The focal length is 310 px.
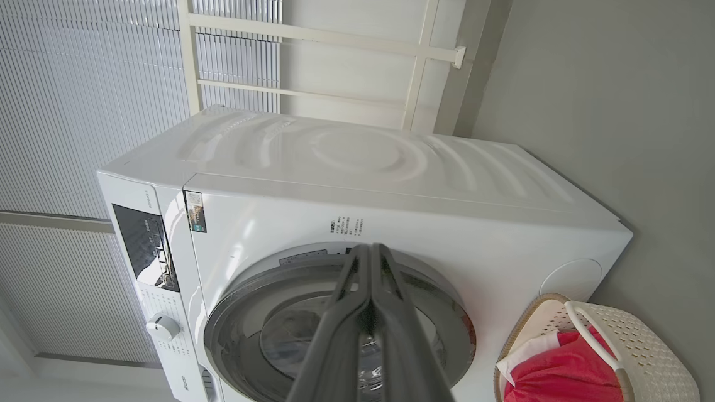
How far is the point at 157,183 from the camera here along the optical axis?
1.562ft

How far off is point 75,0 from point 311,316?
5.004ft

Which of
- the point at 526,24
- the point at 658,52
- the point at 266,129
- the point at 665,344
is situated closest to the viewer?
the point at 665,344

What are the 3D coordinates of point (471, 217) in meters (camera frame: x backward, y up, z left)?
(-0.496, -0.028, -0.184)

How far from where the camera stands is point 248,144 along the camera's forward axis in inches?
26.42

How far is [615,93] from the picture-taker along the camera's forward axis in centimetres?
62.6

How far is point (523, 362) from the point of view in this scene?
55.2cm

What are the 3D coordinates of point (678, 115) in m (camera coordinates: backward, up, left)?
(-0.484, 0.140, -0.520)

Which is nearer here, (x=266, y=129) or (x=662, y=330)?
(x=662, y=330)

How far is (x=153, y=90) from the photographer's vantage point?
131.2 centimetres

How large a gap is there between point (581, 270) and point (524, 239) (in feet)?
0.430

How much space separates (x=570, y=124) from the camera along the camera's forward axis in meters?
0.751

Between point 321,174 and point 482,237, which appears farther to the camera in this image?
point 321,174

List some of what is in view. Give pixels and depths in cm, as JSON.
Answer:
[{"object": "washing machine", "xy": [398, 184], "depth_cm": 57.9}, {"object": "cream basket", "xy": [649, 360], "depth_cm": 38.0}]

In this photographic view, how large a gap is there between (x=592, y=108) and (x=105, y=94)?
173.3 cm

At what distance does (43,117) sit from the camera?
1333mm

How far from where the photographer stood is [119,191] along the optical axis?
0.491 metres

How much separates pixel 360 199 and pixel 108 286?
200.3 centimetres
